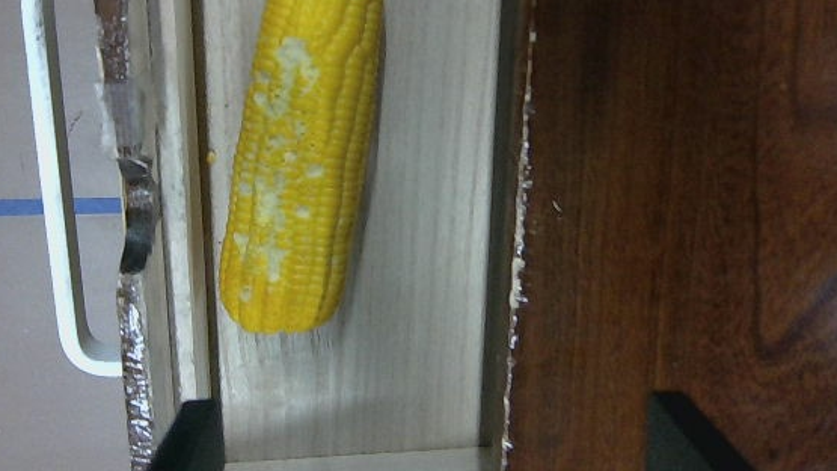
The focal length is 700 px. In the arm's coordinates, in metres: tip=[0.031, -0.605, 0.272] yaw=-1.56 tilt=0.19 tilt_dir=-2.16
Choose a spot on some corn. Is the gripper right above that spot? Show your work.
Corn: pixel (311, 100)
Where the gripper would land: (357, 238)
Offset right in the image ≈ -0.017 m
Offset up in the image ≈ 0.057 m
Image right, in the arm's axes = (cos(yaw), sin(yaw)) = (cos(-1.56), sin(-1.56)) = (0.011, -1.000)
Image up, in the arm's axes = (-sin(yaw), cos(yaw)) = (1.000, 0.011)
Move = offset right * image right + offset up * image up = -0.017 * (0.011, -1.000) + 0.057 * (1.000, 0.011) = (0.057, 0.018) m
New position = tip + move = (0.031, -0.605) + (0.057, 0.018) = (0.088, -0.587) m
Distance to move = sqrt(0.057^2 + 0.018^2) = 0.060 m
Lined up (within 0.02 m)? 0.060 >= 0.02, so no
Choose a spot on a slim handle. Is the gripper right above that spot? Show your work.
Slim handle: pixel (100, 360)
Where the gripper would land: (357, 238)
Offset right in the image ≈ -0.105 m
Offset up in the image ≈ -0.047 m
Image right, in the arm's axes = (cos(yaw), sin(yaw)) = (cos(-1.56), sin(-1.56)) = (0.011, -1.000)
Image up, in the arm's axes = (-sin(yaw), cos(yaw)) = (1.000, 0.011)
Move = offset right * image right + offset up * image up = -0.105 * (0.011, -1.000) + (-0.047) * (1.000, 0.011) = (-0.048, 0.104) m
New position = tip + move = (0.031, -0.605) + (-0.048, 0.104) = (-0.017, -0.501) m
Distance to move = sqrt((-0.048)^2 + 0.104^2) = 0.115 m
Lined up (within 0.02 m)? 0.115 >= 0.02, so no
